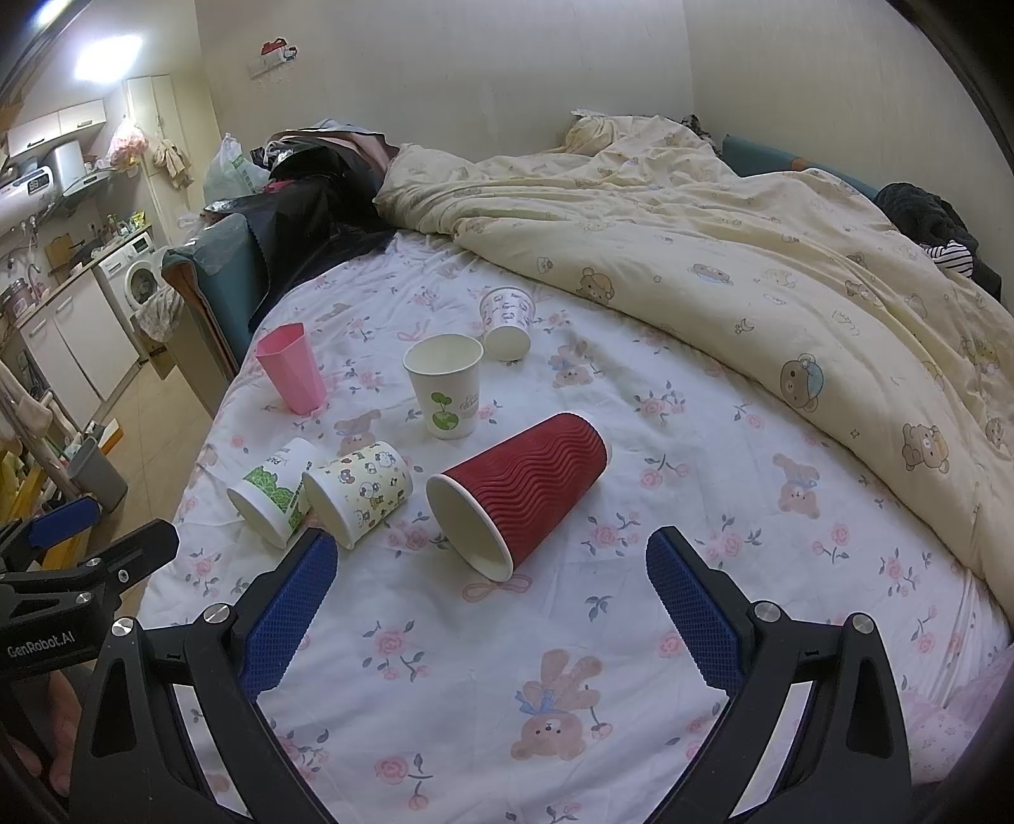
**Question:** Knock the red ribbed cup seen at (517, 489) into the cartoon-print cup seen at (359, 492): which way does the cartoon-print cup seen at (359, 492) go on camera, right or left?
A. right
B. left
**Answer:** B

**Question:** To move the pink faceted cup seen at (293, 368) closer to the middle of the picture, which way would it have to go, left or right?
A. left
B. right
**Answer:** B

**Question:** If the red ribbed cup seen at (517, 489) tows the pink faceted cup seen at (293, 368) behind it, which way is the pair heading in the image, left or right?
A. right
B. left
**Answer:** A

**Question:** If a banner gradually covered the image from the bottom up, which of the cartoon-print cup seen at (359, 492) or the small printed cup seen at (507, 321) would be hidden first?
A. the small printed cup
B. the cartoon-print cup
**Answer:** B

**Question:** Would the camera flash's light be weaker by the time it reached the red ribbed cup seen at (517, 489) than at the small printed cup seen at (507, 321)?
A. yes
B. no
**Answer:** B

